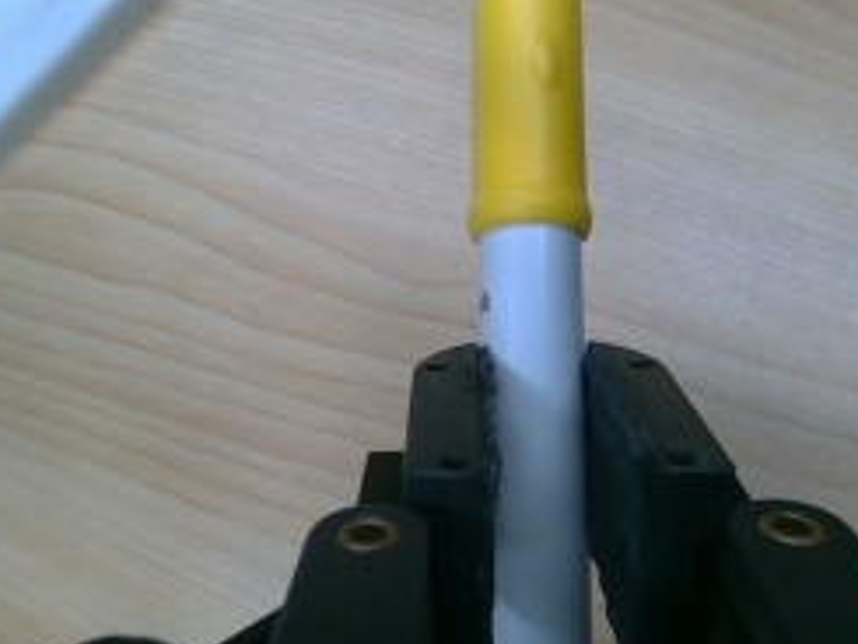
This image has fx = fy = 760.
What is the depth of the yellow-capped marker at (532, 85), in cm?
10.5
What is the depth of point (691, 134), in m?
0.19
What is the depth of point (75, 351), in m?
0.19
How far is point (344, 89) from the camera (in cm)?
20.2
